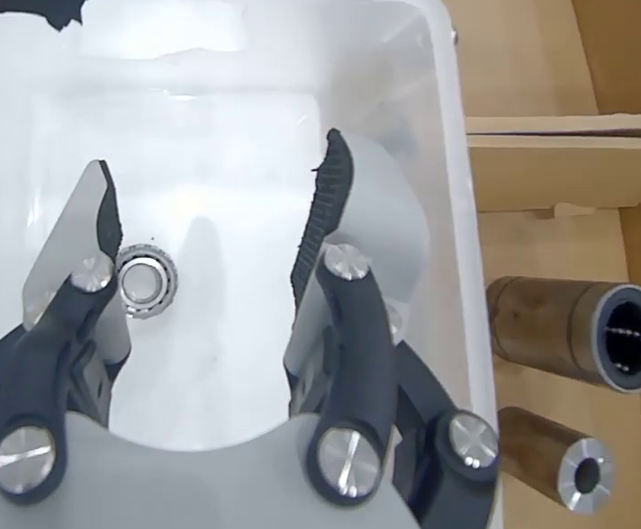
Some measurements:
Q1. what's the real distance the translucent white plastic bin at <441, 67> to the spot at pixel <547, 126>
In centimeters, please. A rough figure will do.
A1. I get 8 cm.

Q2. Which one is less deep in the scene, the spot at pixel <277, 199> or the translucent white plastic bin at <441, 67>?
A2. The translucent white plastic bin at <441, 67>.

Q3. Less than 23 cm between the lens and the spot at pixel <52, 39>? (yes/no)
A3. yes

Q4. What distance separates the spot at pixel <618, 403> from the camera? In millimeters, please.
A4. Maybe 333 mm.

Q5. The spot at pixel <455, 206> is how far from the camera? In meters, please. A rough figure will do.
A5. 0.18 m, roughly.

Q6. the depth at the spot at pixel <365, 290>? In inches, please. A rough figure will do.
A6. The camera is 3 in from the spot at pixel <365, 290>.

